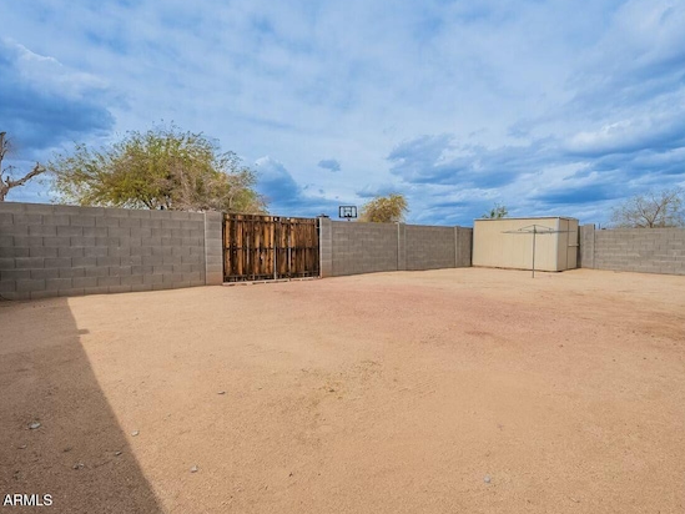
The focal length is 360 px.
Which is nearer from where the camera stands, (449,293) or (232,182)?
(449,293)

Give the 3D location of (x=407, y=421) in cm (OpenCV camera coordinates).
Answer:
(41, 103, 224)

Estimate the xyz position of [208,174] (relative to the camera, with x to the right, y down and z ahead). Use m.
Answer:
(-5.42, -3.38, 15.19)

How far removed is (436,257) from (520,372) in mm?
12539

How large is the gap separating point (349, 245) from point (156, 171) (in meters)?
8.08

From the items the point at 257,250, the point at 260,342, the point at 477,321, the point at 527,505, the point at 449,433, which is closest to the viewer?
the point at 527,505

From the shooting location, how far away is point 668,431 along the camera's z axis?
2.10 m

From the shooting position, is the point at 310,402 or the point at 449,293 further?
the point at 449,293

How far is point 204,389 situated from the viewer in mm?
2726

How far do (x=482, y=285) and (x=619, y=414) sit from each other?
7458 mm

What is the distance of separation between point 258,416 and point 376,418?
29.3 inches

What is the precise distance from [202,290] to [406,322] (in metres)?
5.07

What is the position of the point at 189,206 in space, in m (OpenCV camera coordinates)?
(-5.79, -1.91, 14.13)

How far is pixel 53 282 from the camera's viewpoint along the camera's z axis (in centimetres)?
694

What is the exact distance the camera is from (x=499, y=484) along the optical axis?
166cm

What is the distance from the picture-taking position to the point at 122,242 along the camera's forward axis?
766cm

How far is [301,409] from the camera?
241 centimetres

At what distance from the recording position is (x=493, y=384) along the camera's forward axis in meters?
2.75

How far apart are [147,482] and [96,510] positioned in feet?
0.67

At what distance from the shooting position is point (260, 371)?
10.1 feet

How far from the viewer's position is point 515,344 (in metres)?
3.82

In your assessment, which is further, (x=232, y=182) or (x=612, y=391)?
(x=232, y=182)

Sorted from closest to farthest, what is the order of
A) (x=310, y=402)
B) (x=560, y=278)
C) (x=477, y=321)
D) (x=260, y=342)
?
(x=310, y=402), (x=260, y=342), (x=477, y=321), (x=560, y=278)
